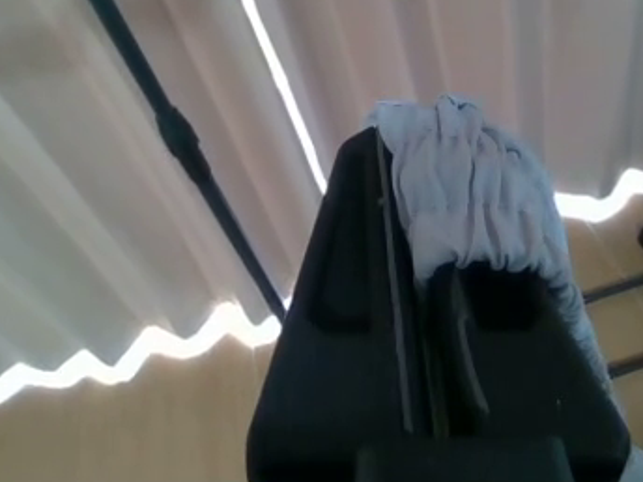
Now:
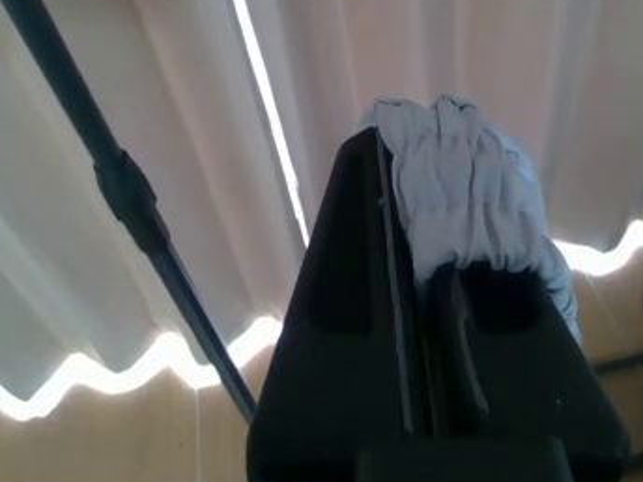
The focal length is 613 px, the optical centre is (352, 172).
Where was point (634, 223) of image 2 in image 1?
[626, 171]
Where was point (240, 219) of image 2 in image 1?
[273, 192]
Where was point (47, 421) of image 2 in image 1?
[131, 385]
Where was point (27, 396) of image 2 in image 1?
[113, 363]
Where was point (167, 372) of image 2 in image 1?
[227, 338]
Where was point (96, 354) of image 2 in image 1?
[167, 322]
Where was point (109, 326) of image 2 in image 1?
[176, 296]
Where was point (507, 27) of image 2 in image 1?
[470, 4]
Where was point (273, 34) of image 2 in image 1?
[280, 31]
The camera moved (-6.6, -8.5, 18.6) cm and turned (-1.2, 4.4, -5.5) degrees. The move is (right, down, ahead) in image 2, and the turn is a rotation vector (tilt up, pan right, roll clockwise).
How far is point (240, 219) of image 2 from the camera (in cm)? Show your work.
In image 1: (273, 192)
Lens distortion: small
With the camera's turn undone = (273, 192) rotated by (1.2, -4.4, 5.5) degrees = (224, 169)
Parallax in y = 169 - 219 = -50 px
Pixels from centre = 169 - 172 = -3 px
Depth = (focal length × move down - pixels from centre × move ahead) / parallax = (613 × (-8.5) - (-3) × 18.6) / (-50) = (-5210.5 - (-55.8)) / (-50) = -5154.7 / (-50) = 103.1 cm
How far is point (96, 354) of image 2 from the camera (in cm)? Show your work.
In image 1: (167, 322)
Lens distortion: small
With the camera's turn undone = (167, 322) rotated by (1.2, -4.4, 5.5) degrees = (102, 291)
Parallax in y = 291 - 354 = -63 px
Pixels from centre = 291 - 172 = 119 px
Depth = (focal length × move down - pixels from centre × move ahead) / parallax = (613 × (-8.5) - 119 × 18.6) / (-63) = (-5210.5 - 2213.4) / (-63) = -7423.9 / (-63) = 117.8 cm
